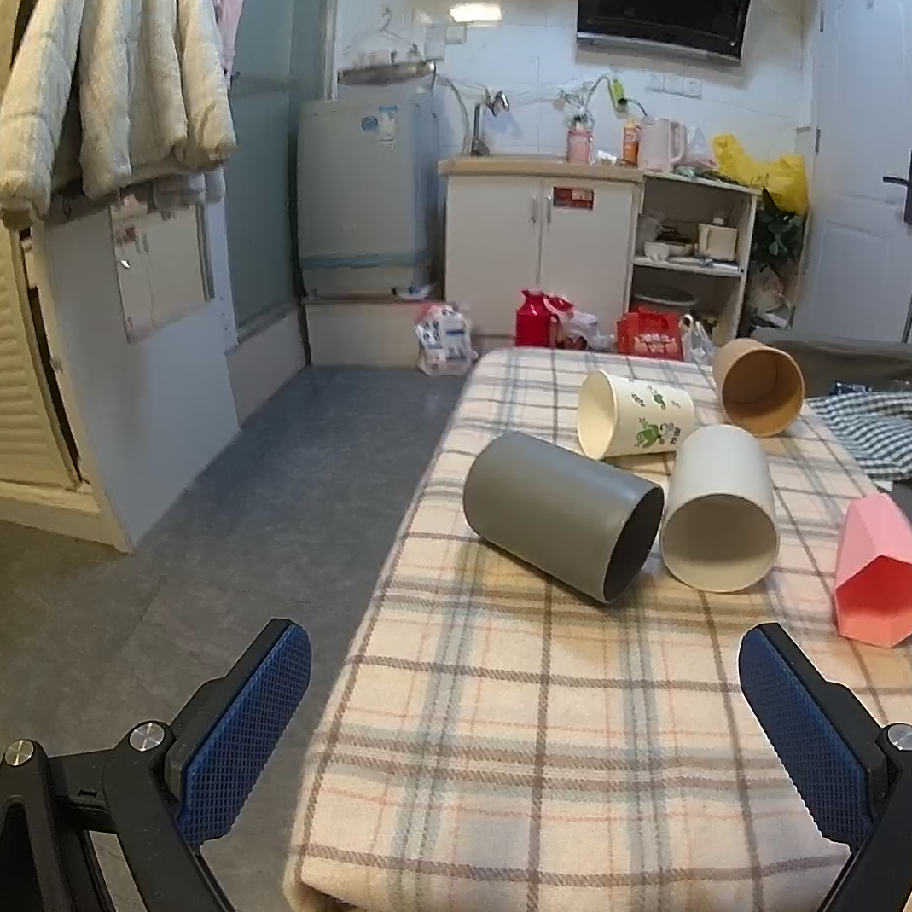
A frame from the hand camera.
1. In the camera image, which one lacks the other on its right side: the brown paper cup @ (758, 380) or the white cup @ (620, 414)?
the brown paper cup
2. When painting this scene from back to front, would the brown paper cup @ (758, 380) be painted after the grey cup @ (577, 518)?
no
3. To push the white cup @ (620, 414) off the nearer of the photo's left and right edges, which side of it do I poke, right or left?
left
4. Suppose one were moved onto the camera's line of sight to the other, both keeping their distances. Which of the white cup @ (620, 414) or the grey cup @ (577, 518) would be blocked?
the white cup
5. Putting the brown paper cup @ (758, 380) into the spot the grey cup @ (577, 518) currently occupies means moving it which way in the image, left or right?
left
